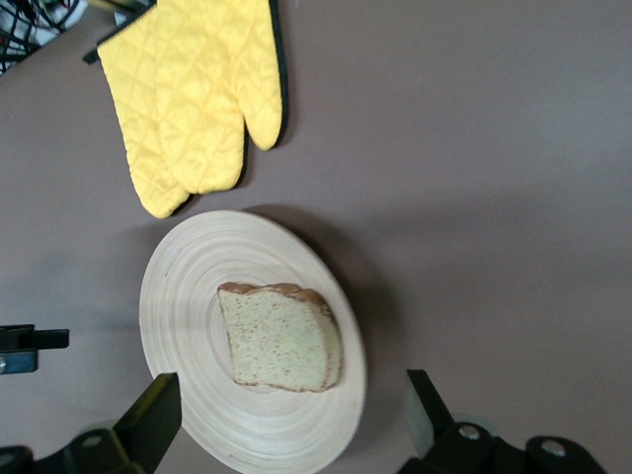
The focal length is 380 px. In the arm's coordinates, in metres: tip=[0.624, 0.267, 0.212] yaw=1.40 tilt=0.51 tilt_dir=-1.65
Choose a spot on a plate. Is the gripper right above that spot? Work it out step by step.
Plate: at (262, 430)
Going straight down, the gripper lands at: (418, 269)
Offset right in the image ≈ -0.172 m
Offset up in the image ≈ -0.208 m
Image right, in the arm's axes = (cos(yaw), sin(yaw)) = (cos(1.40), sin(1.40)) = (0.170, 0.985)
Image up, in the arm's axes = (-sin(yaw), cos(yaw)) = (-0.985, 0.170)
Move = offset right × image right + offset up × image up = -0.172 × (0.170, 0.985) + (-0.208) × (-0.985, 0.170) = (0.176, -0.205) m
Goal = tip + move = (0.624, 0.267) + (0.176, -0.205) = (0.800, 0.062) m
Length of the move = √(0.176² + (-0.205)²) = 0.270 m
Lined up (within 0.02 m)? 0.270 ≥ 0.02, so no
